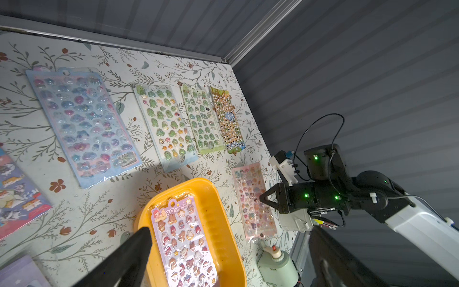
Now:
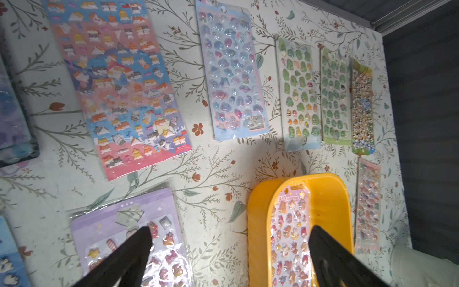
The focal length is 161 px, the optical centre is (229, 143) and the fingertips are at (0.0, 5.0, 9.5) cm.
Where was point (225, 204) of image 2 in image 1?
[108, 241]
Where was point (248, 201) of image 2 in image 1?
[134, 228]
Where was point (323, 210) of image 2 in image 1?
[208, 205]
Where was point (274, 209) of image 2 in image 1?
[163, 224]
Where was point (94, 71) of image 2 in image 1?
out of view
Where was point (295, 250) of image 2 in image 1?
[193, 248]
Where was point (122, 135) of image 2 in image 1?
out of view
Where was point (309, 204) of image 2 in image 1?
[197, 205]
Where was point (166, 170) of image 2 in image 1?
[21, 239]
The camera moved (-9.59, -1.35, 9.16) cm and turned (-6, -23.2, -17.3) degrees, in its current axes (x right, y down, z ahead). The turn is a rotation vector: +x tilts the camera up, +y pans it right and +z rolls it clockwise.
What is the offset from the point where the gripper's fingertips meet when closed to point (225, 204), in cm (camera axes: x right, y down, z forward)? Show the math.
Same point in image 1: (108, 241)
Lens distortion: small
Corrected for the turn = (108, 241) rotated by (6, 23.2, 17.3) degrees = (177, 181)
Parallax in x = 177 − 225 = -48 px
Pixels from centre = 177 − 229 = -52 px
Depth = (focal length × move right − pixels from centre × move ahead) / parallax = (161 × (-9.59) − (-52) × 9.16) / (-48) = (-1543.99 − (-476.32)) / (-48) = -1067.67 / (-48) = 22.2 cm
Right of the camera ≈ -0.6 cm
Down from the camera ≈ 7.8 cm
From the fingertips = (right, down, depth) − fingertips = (-0.6, 7.8, 22.2) − (0.0, 5.0, 9.5) = (-0.6, 2.8, 12.7) cm
Between the fingers? no
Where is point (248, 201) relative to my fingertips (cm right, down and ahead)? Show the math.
Same point in image 1: (134, 228)
Lens distortion: small
Corrected for the turn = (134, 228) rotated by (6, 23.2, 17.3) degrees = (195, 180)
Parallax in x = 195 − 248 = -53 px
Pixels from centre = 195 − 229 = -34 px
Depth = (focal length × move right − pixels from centre × move ahead) / parallax = (161 × (-9.59) − (-34) × 9.16) / (-53) = (-1543.99 − (-311.44)) / (-53) = -1232.55 / (-53) = 23.3 cm
Right of the camera ≈ 2.8 cm
Down from the camera ≈ 7.8 cm
From the fingertips = (right, down, depth) − fingertips = (2.8, 7.8, 23.3) − (0.0, 5.0, 9.5) = (2.8, 2.8, 13.8) cm
Between the fingers? no
